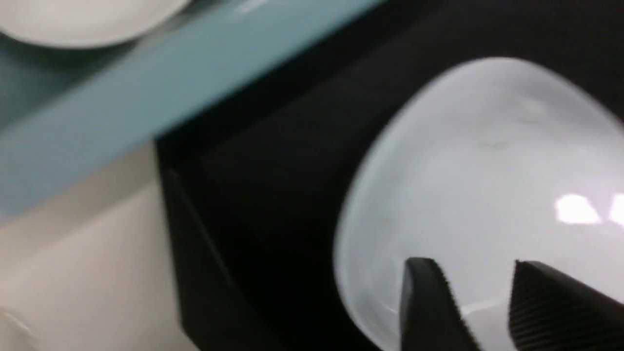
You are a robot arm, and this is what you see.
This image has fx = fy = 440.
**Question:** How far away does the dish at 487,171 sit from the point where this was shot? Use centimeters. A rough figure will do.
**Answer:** The estimated depth of the dish at 487,171 from the camera is 18 cm.

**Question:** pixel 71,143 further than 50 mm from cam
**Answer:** Yes.

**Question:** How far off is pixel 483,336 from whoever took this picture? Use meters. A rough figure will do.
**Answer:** The distance between the lens and pixel 483,336 is 0.19 m.

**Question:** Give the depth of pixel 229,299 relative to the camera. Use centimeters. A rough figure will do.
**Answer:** From where the picture was taken, pixel 229,299 is about 17 cm away.

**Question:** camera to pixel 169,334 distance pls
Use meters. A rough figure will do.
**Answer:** The distance from the camera to pixel 169,334 is 0.19 m.

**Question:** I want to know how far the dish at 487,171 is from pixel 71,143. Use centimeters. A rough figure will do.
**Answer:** The dish at 487,171 and pixel 71,143 sit about 15 cm from each other.

